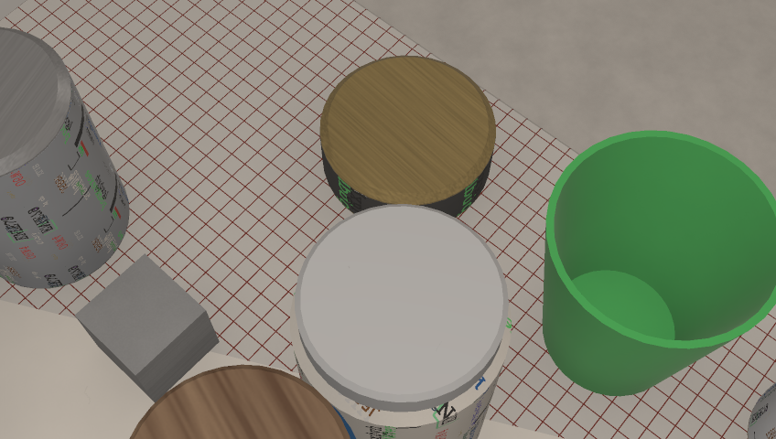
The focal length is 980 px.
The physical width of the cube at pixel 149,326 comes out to 54mm.
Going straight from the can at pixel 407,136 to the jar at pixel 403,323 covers 161mm.
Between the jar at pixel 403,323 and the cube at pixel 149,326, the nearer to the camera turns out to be the jar.
